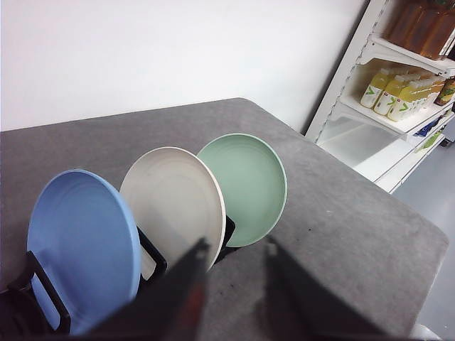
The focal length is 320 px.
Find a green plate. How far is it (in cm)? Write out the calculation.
Position in the image: (247, 168)
Edge pixels: (231, 133), (264, 235)
Size in the image = √((264 - 231)² + (235 - 133)²) = 107 px
Actual size ≈ 19.1 cm
Depth = focal length · actual size / size in the image = 320 · 19.1 / 107 = 57.1 cm
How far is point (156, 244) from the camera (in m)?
0.500
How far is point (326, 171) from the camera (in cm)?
94.3
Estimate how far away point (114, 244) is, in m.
0.375
